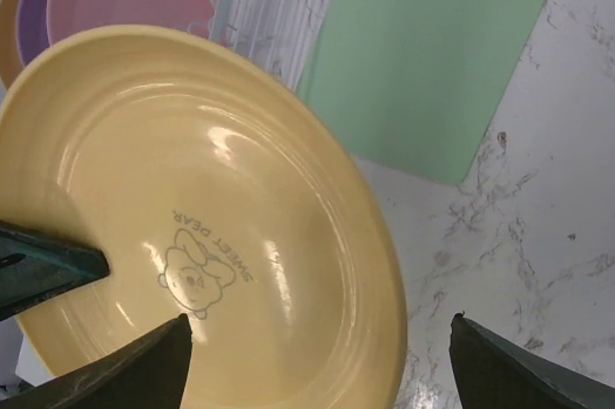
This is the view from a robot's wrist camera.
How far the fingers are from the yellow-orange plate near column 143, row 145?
approximately 0.109 metres
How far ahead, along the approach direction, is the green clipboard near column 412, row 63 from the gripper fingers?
approximately 0.331 metres
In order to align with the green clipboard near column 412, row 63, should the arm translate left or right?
right
